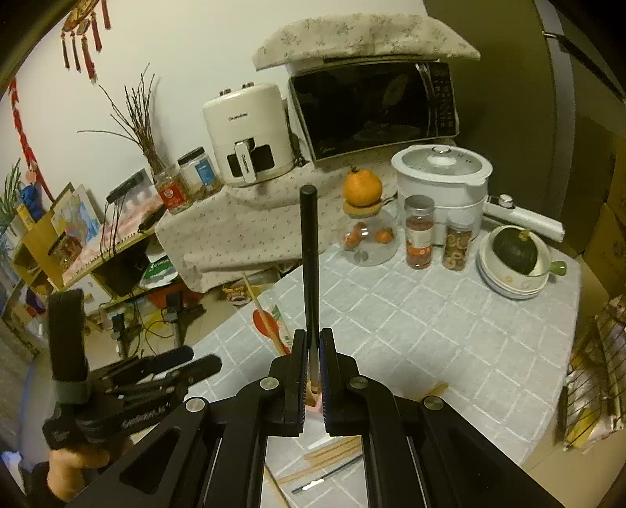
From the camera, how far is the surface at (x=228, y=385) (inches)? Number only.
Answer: 16
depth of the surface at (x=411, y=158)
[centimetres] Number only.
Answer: 48
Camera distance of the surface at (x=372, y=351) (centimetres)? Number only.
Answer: 38
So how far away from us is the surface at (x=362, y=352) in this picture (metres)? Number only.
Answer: 0.39
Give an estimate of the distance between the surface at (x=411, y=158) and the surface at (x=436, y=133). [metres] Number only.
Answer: 0.20
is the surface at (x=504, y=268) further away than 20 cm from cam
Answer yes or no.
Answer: Yes.
